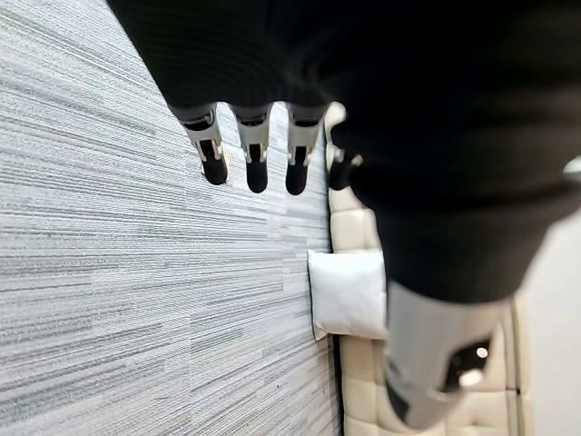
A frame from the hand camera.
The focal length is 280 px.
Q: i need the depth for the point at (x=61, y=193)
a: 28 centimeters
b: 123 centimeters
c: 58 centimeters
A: c
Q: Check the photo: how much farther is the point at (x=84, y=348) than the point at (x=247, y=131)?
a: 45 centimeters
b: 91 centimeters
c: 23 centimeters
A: a
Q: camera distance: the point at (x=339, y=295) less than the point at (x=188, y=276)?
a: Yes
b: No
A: b
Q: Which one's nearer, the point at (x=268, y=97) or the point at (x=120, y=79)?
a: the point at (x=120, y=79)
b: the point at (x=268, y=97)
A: b
